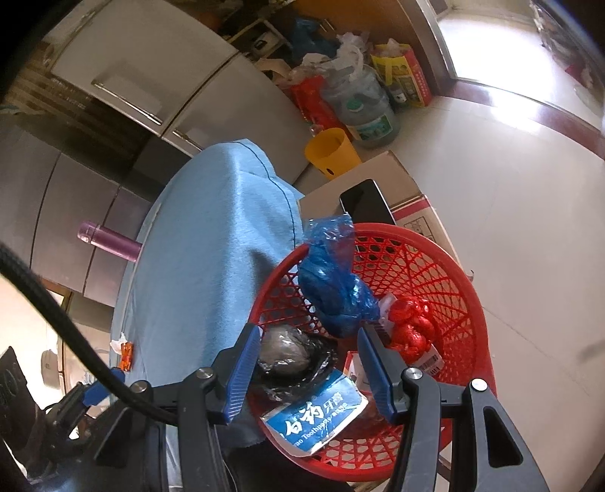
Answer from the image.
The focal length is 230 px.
Give me the depth of the surface at column 449, row 339. (in cm) Use a full sentence.
The surface at column 449, row 339 has a depth from the camera of 21.5 cm.
Say which is more distant from the camera: the surface at column 267, row 287 or the surface at column 205, row 393. Use a full sentence.
Comparing the surface at column 267, row 287 with the surface at column 205, row 393, the object at greater depth is the surface at column 267, row 287.
How far is the surface at column 201, row 80 from me, looking through this camera (cm)? Use a full sentence.
The distance between the lens and the surface at column 201, row 80 is 65.0 cm.
Tell me if the surface at column 238, row 281 is farther away than the surface at column 468, row 340. True or false?
True
Distance of the surface at column 469, row 104 from the lens (cm)? Use a full sentence.
From the lens, the surface at column 469, row 104 is about 72.3 cm away.
